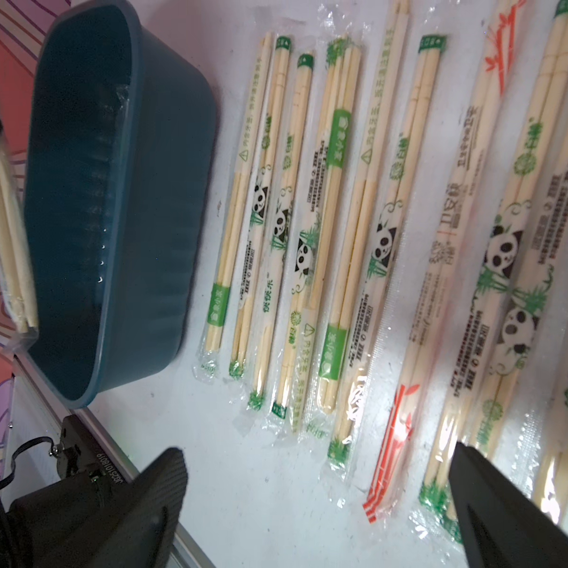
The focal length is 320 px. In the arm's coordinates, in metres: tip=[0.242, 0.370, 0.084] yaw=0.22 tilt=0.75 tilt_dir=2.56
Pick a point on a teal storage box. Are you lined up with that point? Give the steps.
Teal storage box: at (102, 119)
Where the gripper would land if lowered vertically: (403, 404)
Error right in the picture ≈ -0.287 m
Error up in the picture ≈ 0.203 m
Picture right, in the arm's axes = (cos(yaw), sin(yaw)) = (cos(0.22), sin(0.22)) = (0.976, 0.218)
Picture up, in the arm's axes = (-sin(yaw), cos(yaw)) = (-0.218, 0.976)
Move = error right × picture right + error up × picture up = -0.287 × (0.976, 0.218) + 0.203 × (-0.218, 0.976) = (-0.324, 0.136) m
Target = tip + move = (0.242, 0.370) + (-0.324, 0.136) = (-0.082, 0.506) m
Distance to move = √((-0.324)² + 0.136²) = 0.351 m
Lined up (within 0.02 m)? 0.351 ≥ 0.02, so no
